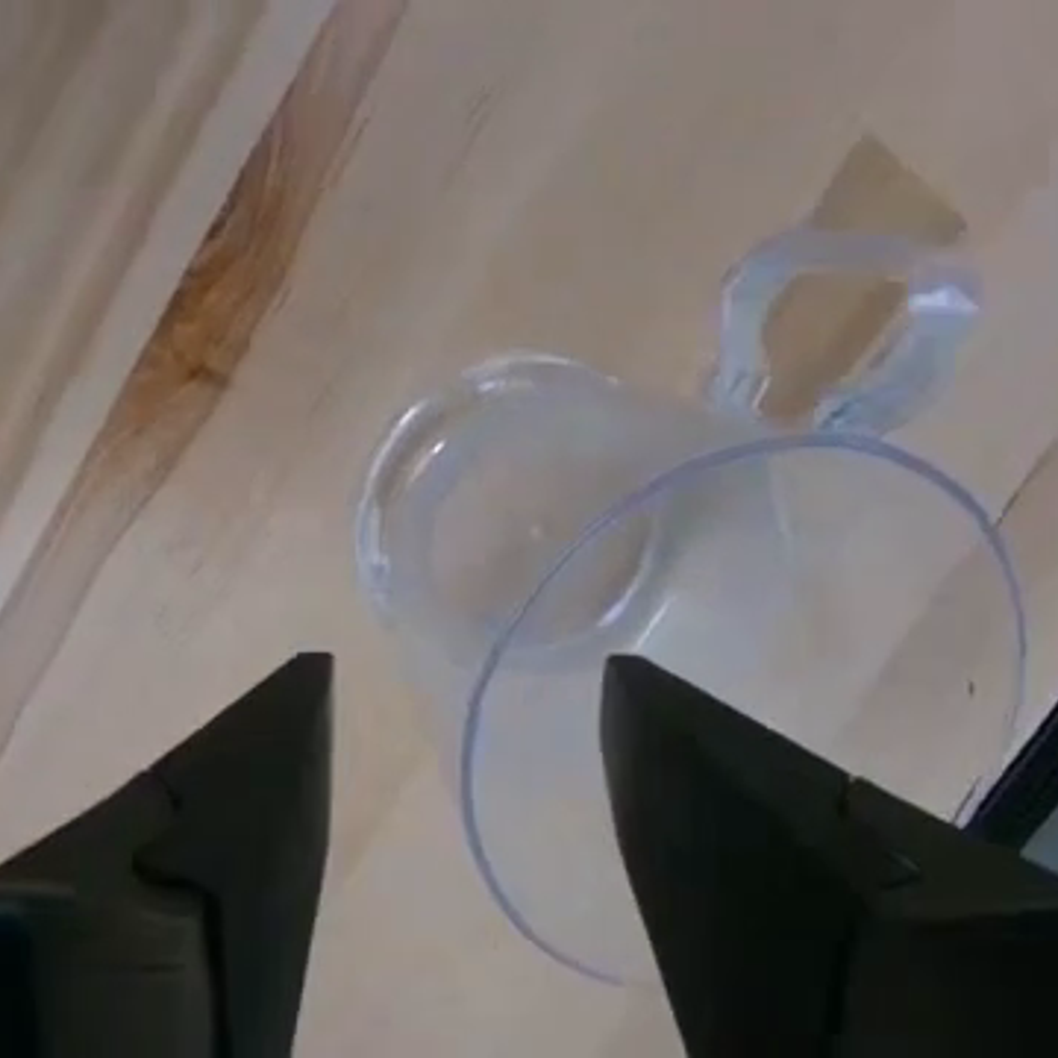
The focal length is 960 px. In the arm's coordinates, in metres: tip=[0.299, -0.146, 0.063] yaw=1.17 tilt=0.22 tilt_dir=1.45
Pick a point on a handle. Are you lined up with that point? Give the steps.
Handle: at (891, 392)
Where the gripper would land: (369, 528)
Gap right in the picture ≈ 0.110 m
Gap up in the picture ≈ 0.023 m
Picture right, in the arm's axes = (cos(yaw), sin(yaw)) = (cos(1.17), sin(1.17)) = (0.390, 0.921)
Picture up, in the arm's axes = (-sin(yaw), cos(yaw)) = (-0.921, 0.390)
Move = gap right · picture right + gap up · picture up = 0.110 · (0.390, 0.921) + 0.023 · (-0.921, 0.390) = (0.022, 0.110) m
Goal = tip + move = (0.299, -0.146) + (0.022, 0.110) = (0.321, -0.036) m
Distance to move = √(0.022² + 0.110²) = 0.112 m
Lined up (within 0.02 m)? 0.112 ≥ 0.02, so no
